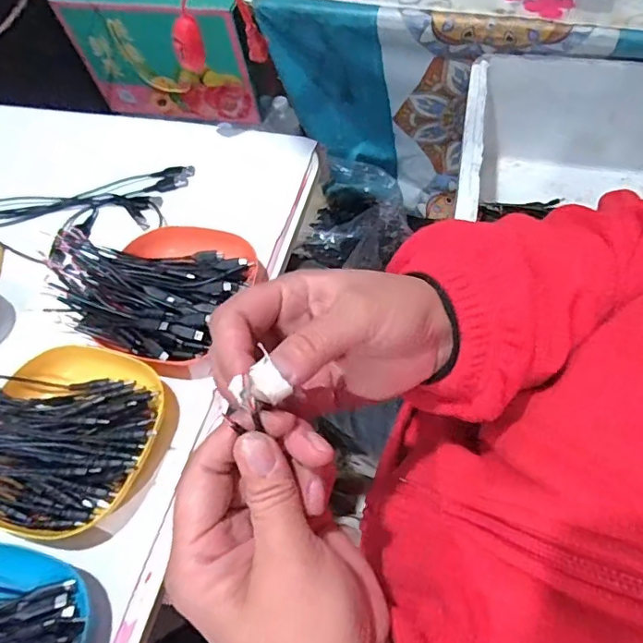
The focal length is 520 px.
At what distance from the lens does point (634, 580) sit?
201mm

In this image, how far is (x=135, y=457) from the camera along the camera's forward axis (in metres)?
0.427

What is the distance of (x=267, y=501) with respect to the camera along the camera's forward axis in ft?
0.739

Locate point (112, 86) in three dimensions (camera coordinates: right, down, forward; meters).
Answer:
(-0.398, -0.458, 1.022)

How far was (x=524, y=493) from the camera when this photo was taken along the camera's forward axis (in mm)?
266

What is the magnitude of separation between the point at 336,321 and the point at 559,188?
0.757m

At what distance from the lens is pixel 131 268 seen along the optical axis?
1.636 feet

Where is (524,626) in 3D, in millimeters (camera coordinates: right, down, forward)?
(91, 134, 233)

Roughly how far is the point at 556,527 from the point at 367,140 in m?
0.820

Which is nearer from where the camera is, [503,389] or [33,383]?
[503,389]

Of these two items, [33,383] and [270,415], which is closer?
[270,415]

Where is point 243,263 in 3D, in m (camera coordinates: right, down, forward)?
(-0.070, -0.056, 0.492)

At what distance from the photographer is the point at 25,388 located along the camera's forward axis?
465 millimetres

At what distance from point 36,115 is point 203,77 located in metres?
0.354

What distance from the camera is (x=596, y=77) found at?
2.210ft

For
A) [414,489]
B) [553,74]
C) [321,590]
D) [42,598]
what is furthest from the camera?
[553,74]

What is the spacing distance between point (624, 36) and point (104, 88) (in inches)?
35.99

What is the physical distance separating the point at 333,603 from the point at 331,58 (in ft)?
2.510

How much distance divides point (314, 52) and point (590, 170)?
1.625ft

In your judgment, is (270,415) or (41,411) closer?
(270,415)

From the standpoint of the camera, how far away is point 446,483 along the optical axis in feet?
1.070

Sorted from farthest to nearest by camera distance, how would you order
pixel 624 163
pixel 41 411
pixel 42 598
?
1. pixel 624 163
2. pixel 41 411
3. pixel 42 598

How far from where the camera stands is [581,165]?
2.669ft
